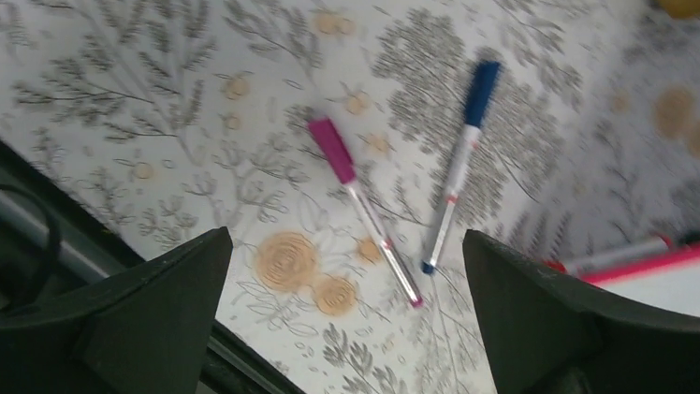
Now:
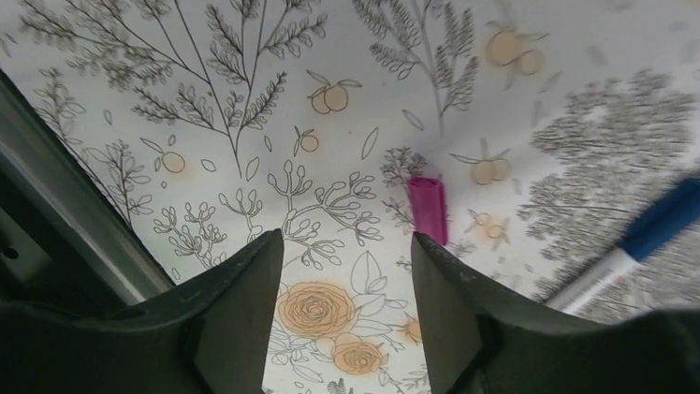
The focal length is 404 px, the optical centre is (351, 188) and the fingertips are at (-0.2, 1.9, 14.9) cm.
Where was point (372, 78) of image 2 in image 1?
[257, 65]
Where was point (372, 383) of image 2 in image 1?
[357, 317]
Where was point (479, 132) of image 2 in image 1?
[338, 79]
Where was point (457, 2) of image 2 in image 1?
[287, 5]
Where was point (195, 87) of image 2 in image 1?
[144, 109]
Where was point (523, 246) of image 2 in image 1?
[406, 149]
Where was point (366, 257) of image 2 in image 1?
[304, 198]
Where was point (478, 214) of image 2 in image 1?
[364, 135]
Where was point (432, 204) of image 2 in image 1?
[331, 139]
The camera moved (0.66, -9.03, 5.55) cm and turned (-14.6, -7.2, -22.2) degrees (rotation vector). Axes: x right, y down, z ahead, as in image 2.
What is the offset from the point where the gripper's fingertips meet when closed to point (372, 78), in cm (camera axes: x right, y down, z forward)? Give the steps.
Same point in image 1: (257, 65)
Lens distortion: small
Corrected for the turn = (257, 65) rotated by (14.6, 7.2, 22.2) degrees = (380, -75)
Shift in y = -75 - 78 = -153 px
Pixels from centre = -75 - 188 = -263 px
Depth = (focal length * move down - pixels from centre * move ahead) / shift = (404 * (-9.03) - (-263) * 5.55) / (-153) = (-3648.12 - (-1459.65)) / (-153) = -2188.47 / (-153) = 14.3 cm
Right of the camera = (x - centre x) * depth / focal length = (372 - 351) * 14.3 / 404 = 0.7 cm
Down from the camera = (y - centre y) * depth / focal length = (78 - 188) * 14.3 / 404 = -3.9 cm
Offset = (right, down, depth) - fingertips = (0.7, -3.9, 14.3) - (-0.2, 1.9, 14.9) = (0.9, -5.8, -0.6) cm
Between the fingers? no
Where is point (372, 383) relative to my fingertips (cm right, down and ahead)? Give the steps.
Same point in image 1: (357, 317)
Lens distortion: small
Corrected for the turn = (357, 317) rotated by (14.6, 7.2, 22.2) degrees = (378, 215)
Shift in y = 215 - 383 = -168 px
Pixels from centre = 215 - 188 = 27 px
Depth = (focal length * move down - pixels from centre * move ahead) / shift = (404 * (-9.03) - 27 * 5.55) / (-168) = (-3648.12 - 149.85) / (-168) = -3797.97 / (-168) = 22.6 cm
Right of the camera = (x - centre x) * depth / focal length = (372 - 351) * 22.6 / 404 = 1.2 cm
Down from the camera = (y - centre y) * depth / focal length = (383 - 188) * 22.6 / 404 = 10.9 cm
Offset = (right, down, depth) - fingertips = (1.2, 10.9, 22.6) - (-0.2, 1.9, 14.9) = (1.4, 9.0, 7.7) cm
Between the fingers? no
